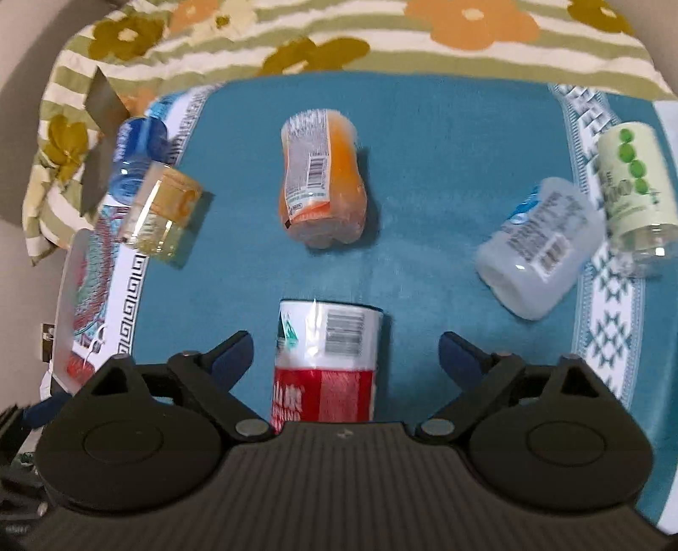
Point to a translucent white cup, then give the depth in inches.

(538, 250), 5.7 inches

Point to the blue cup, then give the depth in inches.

(135, 156), 10.0 inches

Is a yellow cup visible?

yes

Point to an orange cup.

(321, 178)

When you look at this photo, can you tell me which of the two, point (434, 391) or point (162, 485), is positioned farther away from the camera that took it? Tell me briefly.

Point (434, 391).

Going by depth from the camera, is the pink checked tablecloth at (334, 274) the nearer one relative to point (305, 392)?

I don't see a pink checked tablecloth.

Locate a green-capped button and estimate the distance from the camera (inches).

I can't find the green-capped button in this picture.

